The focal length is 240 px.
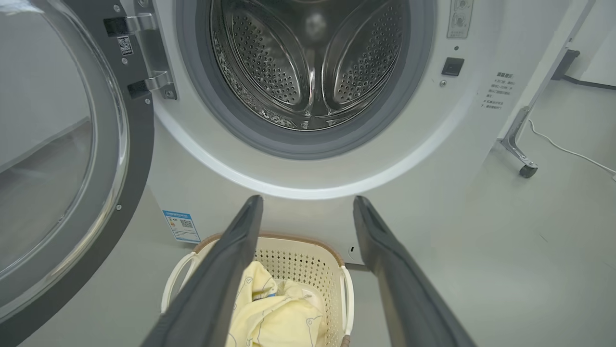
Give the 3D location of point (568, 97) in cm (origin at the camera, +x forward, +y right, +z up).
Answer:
(189.6, 222.1, 60.1)

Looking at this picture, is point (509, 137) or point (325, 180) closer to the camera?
point (325, 180)

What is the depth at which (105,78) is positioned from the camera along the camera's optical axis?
243 mm

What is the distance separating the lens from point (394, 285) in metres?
0.07

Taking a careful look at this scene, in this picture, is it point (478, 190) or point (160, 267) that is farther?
point (478, 190)

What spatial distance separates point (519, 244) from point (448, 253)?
23.5cm

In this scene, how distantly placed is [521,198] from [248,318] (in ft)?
3.19

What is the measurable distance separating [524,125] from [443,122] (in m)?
1.04

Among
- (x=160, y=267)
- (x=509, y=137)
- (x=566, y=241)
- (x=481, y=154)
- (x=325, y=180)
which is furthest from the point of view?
(x=509, y=137)

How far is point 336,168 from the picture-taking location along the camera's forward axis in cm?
41.0

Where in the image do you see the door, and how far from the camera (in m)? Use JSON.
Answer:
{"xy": [62, 158], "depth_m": 0.238}

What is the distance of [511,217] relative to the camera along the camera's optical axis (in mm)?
740

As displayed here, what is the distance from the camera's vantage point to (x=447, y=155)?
13.66 inches

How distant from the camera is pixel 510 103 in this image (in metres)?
0.29

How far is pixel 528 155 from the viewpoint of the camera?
3.497ft

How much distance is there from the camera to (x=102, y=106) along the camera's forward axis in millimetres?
248

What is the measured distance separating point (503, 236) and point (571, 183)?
1.858 feet

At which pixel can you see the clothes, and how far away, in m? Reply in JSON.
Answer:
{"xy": [274, 313], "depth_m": 0.394}

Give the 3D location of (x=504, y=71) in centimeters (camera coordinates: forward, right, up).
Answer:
(27.2, 23.3, 11.4)
